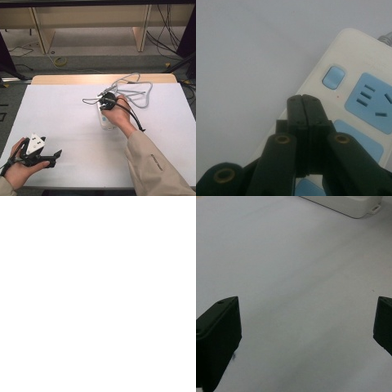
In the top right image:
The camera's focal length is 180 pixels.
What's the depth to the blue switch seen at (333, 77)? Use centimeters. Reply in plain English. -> The camera sees the blue switch seen at (333, 77) at a depth of 13.1 centimeters.
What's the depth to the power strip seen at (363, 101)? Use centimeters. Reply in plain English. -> The camera sees the power strip seen at (363, 101) at a depth of 12.6 centimeters.
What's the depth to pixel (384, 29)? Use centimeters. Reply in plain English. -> The camera sees pixel (384, 29) at a depth of 19.0 centimeters.
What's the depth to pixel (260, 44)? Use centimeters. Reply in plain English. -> The camera sees pixel (260, 44) at a depth of 17.2 centimeters.
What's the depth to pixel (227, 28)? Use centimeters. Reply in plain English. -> The camera sees pixel (227, 28) at a depth of 17.6 centimeters.
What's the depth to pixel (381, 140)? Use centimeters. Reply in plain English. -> The camera sees pixel (381, 140) at a depth of 11.7 centimeters.
